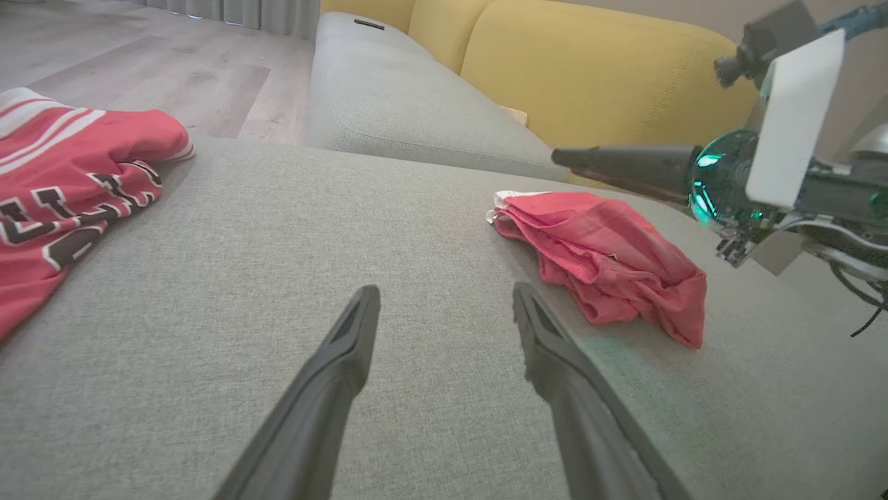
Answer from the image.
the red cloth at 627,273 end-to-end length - 19.3 centimetres.
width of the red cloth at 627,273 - 8.5 centimetres.
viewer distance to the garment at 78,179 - 19.3 centimetres.
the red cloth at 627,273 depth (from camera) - 25.9 centimetres.
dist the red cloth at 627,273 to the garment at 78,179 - 37.3 centimetres.
